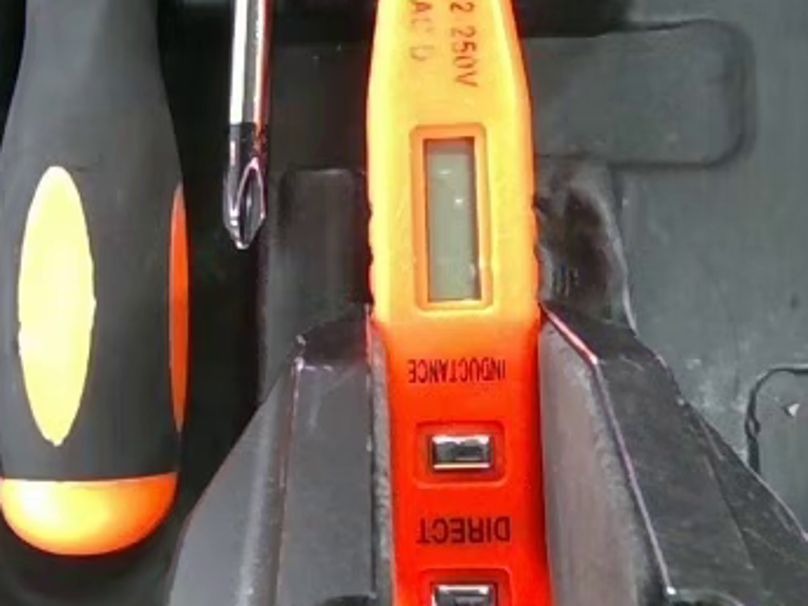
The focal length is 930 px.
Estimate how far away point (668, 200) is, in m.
0.116
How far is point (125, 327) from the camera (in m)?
0.105
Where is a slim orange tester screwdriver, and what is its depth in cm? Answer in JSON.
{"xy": [438, 73], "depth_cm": 9.7}
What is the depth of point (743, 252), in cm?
11.4
